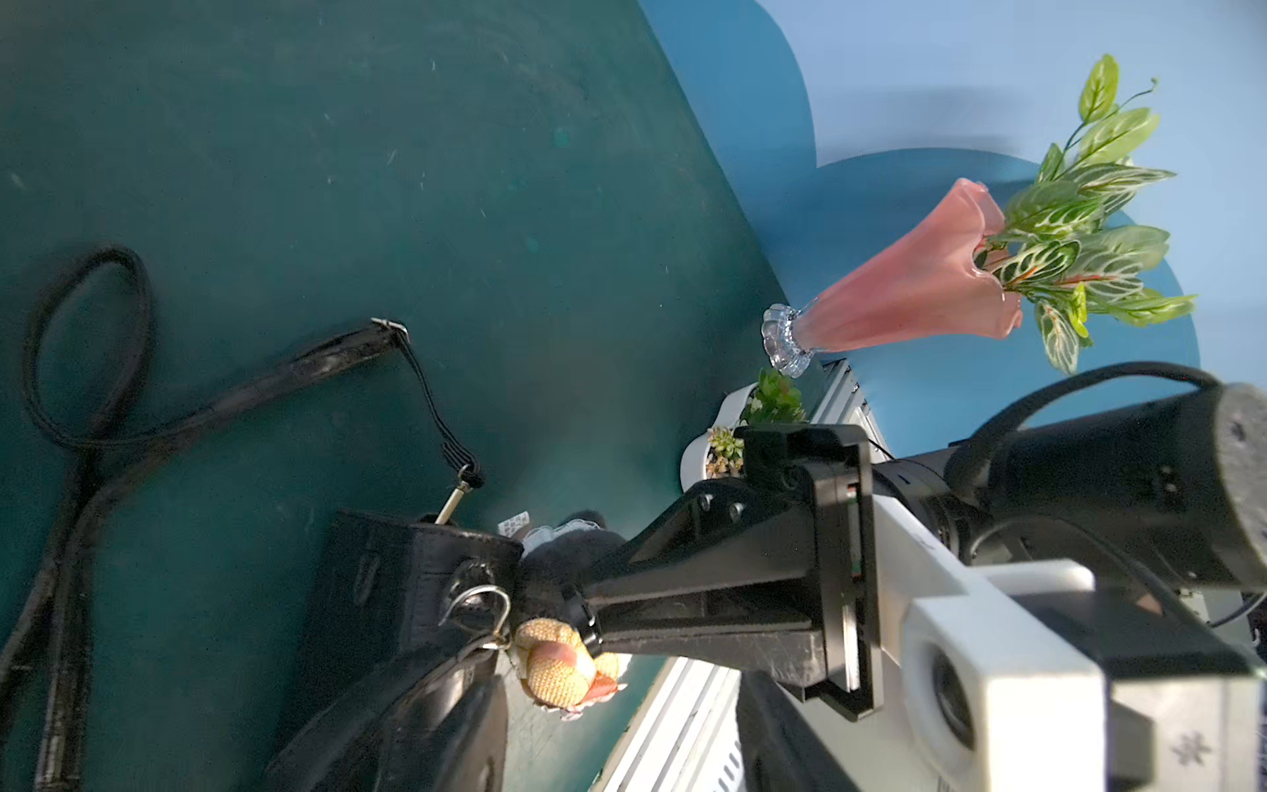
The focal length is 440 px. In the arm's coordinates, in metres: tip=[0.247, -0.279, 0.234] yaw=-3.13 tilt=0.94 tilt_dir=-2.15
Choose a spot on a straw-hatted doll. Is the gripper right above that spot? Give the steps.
Straw-hatted doll: pixel (559, 668)
Spot straight below the gripper: (483, 614)
Error right in the image ≈ 0.018 m
Error up in the image ≈ -0.015 m
Image right, in the arm's axes = (cos(yaw), sin(yaw)) = (cos(-3.13), sin(-3.13)) = (-1.000, -0.012)
Image up, in the arm's axes = (-sin(yaw), cos(yaw)) = (0.012, -1.000)
Move = error right * image right + error up * image up = 0.018 * (-1.000, -0.012) + (-0.015) * (0.012, -1.000) = (-0.018, 0.015) m
Goal = tip + move = (0.247, -0.279) + (-0.018, 0.015) = (0.229, -0.264) m
Length of the move = sqrt((-0.018)^2 + 0.015^2) = 0.023 m
Lined up (within 0.02 m)? 0.023 >= 0.02, so no
